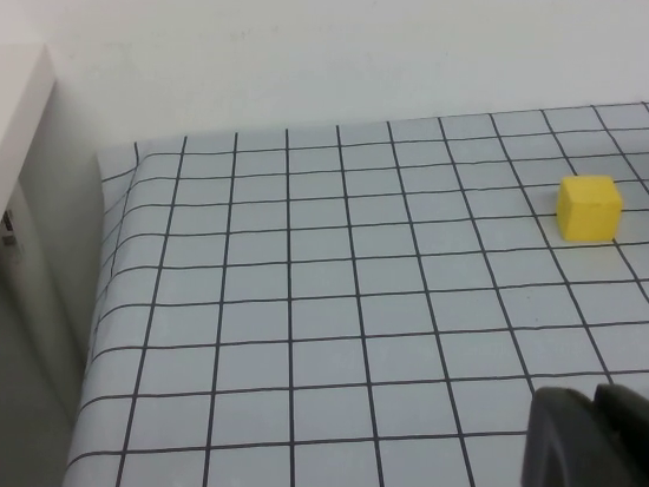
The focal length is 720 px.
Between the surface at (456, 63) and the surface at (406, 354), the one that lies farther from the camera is the surface at (456, 63).
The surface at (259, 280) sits 54.6 cm from the camera.
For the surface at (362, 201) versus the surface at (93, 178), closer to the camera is the surface at (362, 201).
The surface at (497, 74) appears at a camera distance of 70.7 cm.
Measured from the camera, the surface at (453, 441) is 42.7 cm away.
